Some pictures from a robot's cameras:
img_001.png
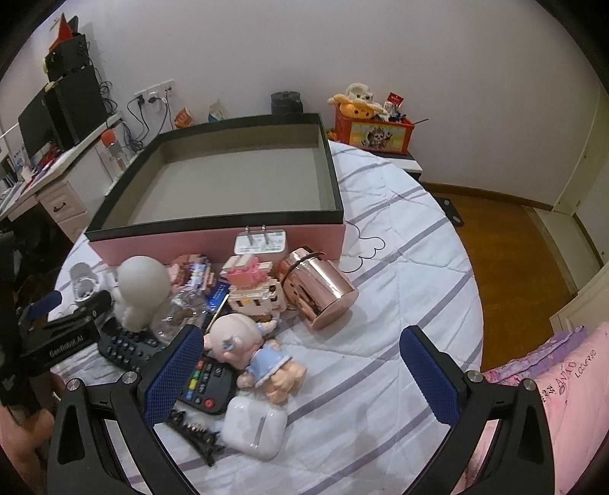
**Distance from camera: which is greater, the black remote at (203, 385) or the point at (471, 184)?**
The point at (471, 184).

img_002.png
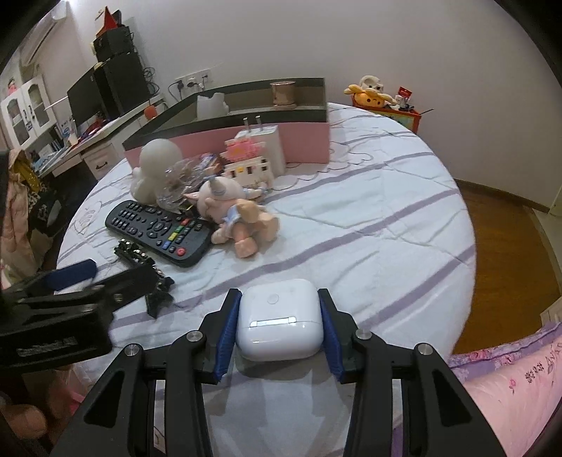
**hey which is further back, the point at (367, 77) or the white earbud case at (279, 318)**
The point at (367, 77).

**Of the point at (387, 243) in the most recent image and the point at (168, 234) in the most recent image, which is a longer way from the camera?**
The point at (168, 234) in the most recent image.

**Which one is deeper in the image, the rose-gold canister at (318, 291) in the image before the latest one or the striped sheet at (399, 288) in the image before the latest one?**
The striped sheet.

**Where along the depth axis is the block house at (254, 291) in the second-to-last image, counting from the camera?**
168 mm.

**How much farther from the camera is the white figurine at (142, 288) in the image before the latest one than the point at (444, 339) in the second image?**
57 mm.

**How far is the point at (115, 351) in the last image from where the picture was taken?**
107 mm.

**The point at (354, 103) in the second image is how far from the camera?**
818 mm.

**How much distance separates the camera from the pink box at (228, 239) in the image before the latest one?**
193 mm.

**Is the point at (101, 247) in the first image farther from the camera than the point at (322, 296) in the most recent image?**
Yes.

